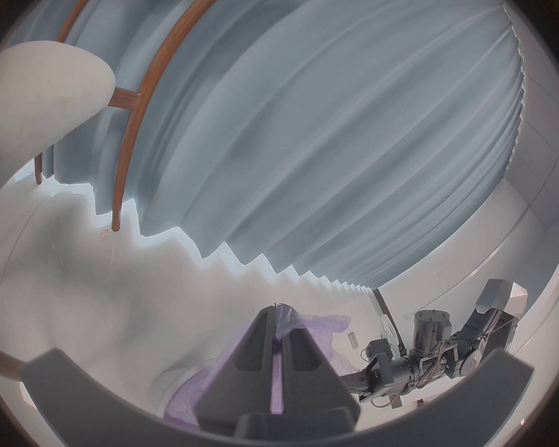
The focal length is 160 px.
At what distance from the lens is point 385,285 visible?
1813mm

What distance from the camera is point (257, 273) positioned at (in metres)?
0.715

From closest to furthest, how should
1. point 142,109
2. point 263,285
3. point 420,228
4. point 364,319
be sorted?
point 142,109 → point 263,285 → point 420,228 → point 364,319

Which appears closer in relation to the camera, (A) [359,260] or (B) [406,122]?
(B) [406,122]

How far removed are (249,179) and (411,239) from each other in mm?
1270

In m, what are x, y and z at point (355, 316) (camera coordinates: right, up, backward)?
(0.626, -0.756, -1.133)

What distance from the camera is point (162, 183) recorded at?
31.2 cm

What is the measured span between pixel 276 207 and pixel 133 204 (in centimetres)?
48.2

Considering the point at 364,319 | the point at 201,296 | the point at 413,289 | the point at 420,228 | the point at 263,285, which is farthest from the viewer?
the point at 413,289

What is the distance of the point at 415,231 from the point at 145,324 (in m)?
1.449

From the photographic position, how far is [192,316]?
0.395 meters

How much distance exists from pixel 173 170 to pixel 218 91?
193mm

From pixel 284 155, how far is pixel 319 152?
0.142 m

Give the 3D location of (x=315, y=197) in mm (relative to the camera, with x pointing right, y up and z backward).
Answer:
(105, 76, -460)

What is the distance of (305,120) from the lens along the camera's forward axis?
0.296 meters

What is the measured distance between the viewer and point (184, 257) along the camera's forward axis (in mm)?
495

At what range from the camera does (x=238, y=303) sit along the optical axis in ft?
1.788

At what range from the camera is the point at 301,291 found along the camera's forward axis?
2.824 ft

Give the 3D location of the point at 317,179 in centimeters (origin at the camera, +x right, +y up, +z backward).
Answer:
(10.6, 12.5, -44.1)

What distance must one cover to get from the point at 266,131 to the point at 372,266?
127.0 centimetres

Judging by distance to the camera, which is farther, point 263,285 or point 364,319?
point 364,319

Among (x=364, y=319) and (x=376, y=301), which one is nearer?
(x=364, y=319)

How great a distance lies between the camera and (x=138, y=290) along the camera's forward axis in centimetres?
31.8
